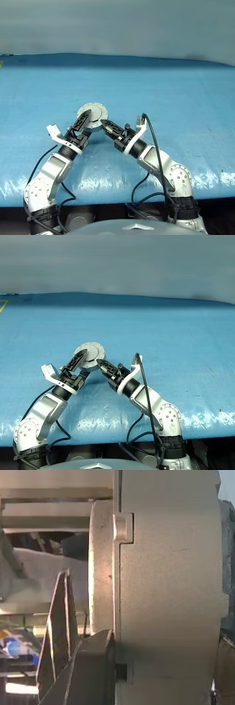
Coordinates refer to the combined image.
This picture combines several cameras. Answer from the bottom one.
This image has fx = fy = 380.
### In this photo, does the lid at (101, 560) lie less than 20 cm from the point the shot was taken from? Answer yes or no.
Yes

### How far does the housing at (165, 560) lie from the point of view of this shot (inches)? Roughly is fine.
4 in

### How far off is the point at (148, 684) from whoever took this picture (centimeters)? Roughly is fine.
10 cm

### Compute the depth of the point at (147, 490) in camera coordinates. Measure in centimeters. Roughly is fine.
10 cm

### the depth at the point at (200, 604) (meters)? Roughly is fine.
0.09 m

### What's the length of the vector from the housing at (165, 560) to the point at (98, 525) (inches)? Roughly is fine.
1 in

